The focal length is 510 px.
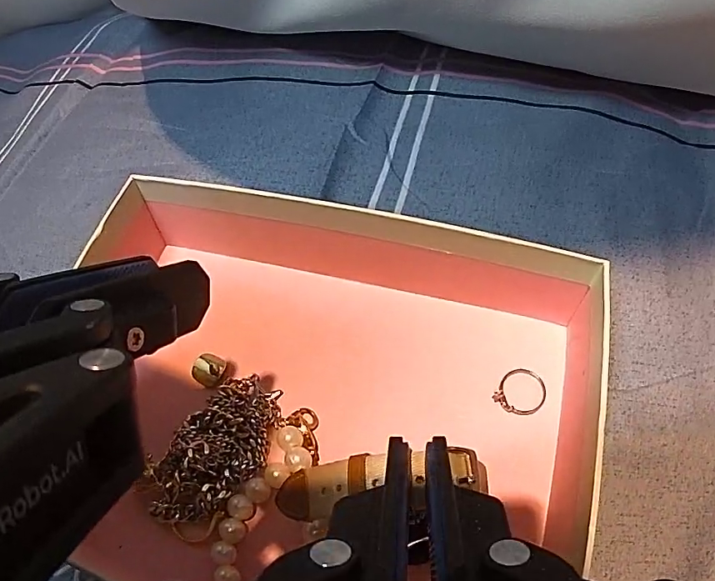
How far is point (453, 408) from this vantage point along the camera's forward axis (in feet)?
0.644

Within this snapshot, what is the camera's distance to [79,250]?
25.3 cm

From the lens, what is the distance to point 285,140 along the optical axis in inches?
11.03

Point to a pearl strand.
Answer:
(256, 489)

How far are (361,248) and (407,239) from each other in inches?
0.87

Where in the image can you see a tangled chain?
(214, 456)

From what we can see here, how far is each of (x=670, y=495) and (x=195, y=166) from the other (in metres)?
0.286

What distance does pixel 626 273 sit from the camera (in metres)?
0.218

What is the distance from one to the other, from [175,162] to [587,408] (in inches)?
9.81

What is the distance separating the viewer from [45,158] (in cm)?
30.8

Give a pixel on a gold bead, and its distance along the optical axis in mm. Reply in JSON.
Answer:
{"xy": [210, 368], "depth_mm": 207}

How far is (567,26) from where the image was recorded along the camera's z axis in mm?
206

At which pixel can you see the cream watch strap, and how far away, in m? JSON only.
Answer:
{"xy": [343, 477], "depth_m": 0.137}

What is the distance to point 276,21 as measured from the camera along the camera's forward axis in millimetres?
282

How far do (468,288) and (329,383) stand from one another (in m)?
0.069

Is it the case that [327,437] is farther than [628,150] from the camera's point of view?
No

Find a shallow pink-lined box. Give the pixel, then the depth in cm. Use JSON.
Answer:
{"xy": [593, 364], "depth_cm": 16.1}

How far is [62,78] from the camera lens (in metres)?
0.362

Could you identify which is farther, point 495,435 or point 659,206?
point 659,206

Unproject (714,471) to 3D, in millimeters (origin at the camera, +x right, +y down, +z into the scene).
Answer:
(145, 73, 163)

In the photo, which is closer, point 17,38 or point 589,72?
point 589,72

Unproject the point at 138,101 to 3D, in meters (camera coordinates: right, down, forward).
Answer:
(-0.157, -0.135, 0.324)

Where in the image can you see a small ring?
(522,392)
